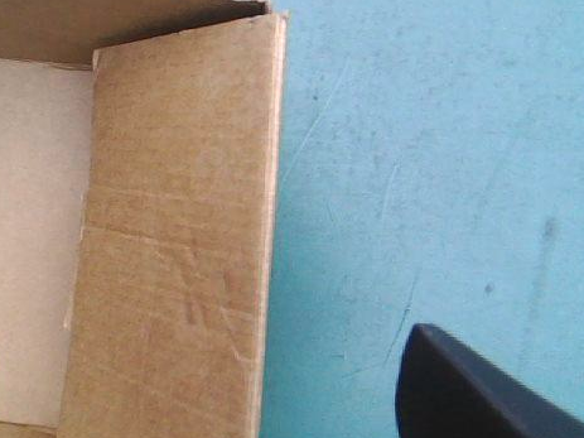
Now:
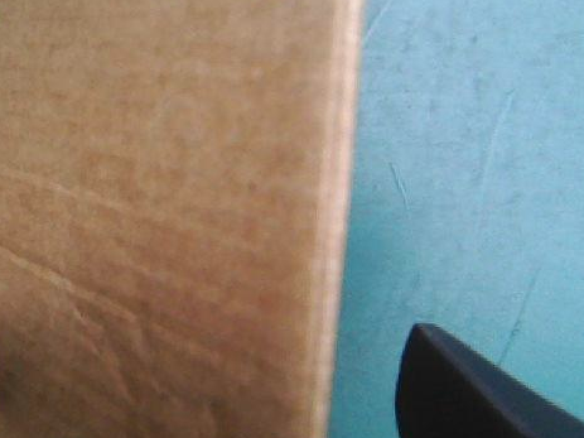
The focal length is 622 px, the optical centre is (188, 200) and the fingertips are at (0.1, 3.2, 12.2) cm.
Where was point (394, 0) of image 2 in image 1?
[326, 110]
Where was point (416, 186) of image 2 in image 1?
[343, 219]
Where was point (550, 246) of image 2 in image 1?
[425, 257]
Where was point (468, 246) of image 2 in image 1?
[375, 257]
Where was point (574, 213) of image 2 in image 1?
[438, 237]
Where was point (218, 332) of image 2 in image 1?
[226, 243]
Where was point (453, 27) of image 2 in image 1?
[360, 125]
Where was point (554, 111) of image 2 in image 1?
[421, 175]
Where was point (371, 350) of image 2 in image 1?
[318, 323]
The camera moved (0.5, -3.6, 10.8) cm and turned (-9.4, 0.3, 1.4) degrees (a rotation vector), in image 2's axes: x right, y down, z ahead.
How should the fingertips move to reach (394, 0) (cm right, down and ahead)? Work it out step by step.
Same point in image 1: (326, 110)
Lens distortion: small
With the camera's turn undone = (326, 110) rotated by (9.4, -0.3, -1.4) degrees = (324, -1)
Parallax in x = 324 − 394 = -70 px
Pixels from centre = 324 − 188 = 136 px
Depth = (focal length × move right − pixels from centre × move ahead) ÷ parallax = (622 × 0.5 − 136 × 10.8) ÷ (-70) = (311 − 1468.8) ÷ (-70) = -1157.8 ÷ (-70) = 16.5 cm
Right of the camera = (x − centre x) × depth ÷ focal length = (394 − 188) × 16.5 ÷ 622 = 5.5 cm
Down from the camera = (y − centre y) × depth ÷ focal length = (0 − 200) × 16.5 ÷ 622 = -5.3 cm
Offset = (right, down, depth) − fingertips = (5.5, -5.3, 16.5) − (0.1, 3.2, 12.2) = (5.4, -8.5, 4.3) cm
Between the fingers? no
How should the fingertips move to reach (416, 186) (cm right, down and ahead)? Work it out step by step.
Same point in image 1: (343, 219)
Lens distortion: small
With the camera's turn undone = (343, 219) rotated by (9.4, -0.3, -1.4) degrees = (340, 113)
Parallax in x = 340 − 416 = -76 px
Pixels from centre = 340 − 188 = 152 px
Depth = (focal length × move right − pixels from centre × move ahead) ÷ parallax = (622 × 0.5 − 152 × 10.8) ÷ (-76) = (311 − 1641.6) ÷ (-76) = -1330.6 ÷ (-76) = 17.5 cm
Right of the camera = (x − centre x) × depth ÷ focal length = (416 − 188) × 17.5 ÷ 622 = 6.4 cm
Down from the camera = (y − centre y) × depth ÷ focal length = (186 − 200) × 17.5 ÷ 622 = -0.4 cm
Offset = (right, down, depth) − fingertips = (6.4, -0.4, 17.5) − (0.1, 3.2, 12.2) = (6.3, -3.6, 5.3) cm
Between the fingers? no
